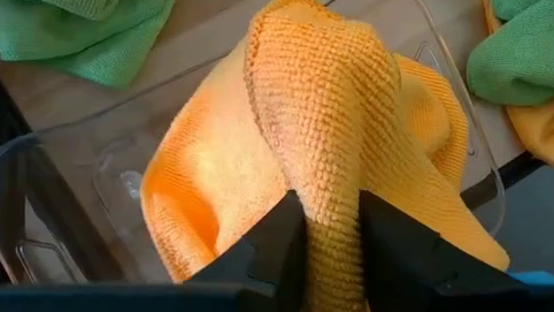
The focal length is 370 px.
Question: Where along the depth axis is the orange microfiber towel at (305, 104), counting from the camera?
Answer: I'd say 0.090 meters.

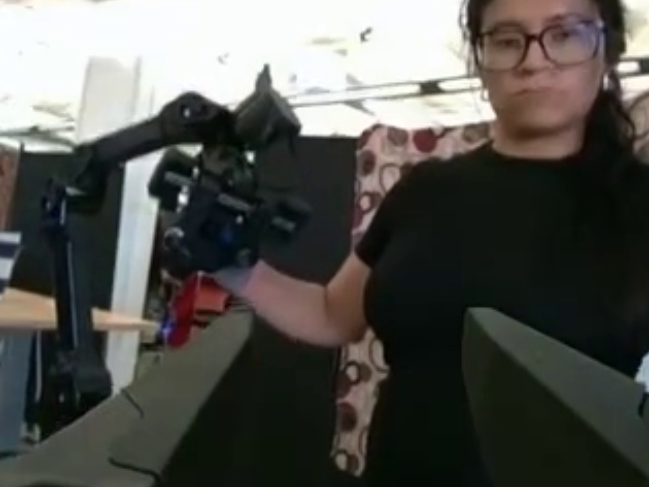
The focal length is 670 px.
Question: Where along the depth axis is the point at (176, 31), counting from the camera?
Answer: I'd say 4.775 meters.

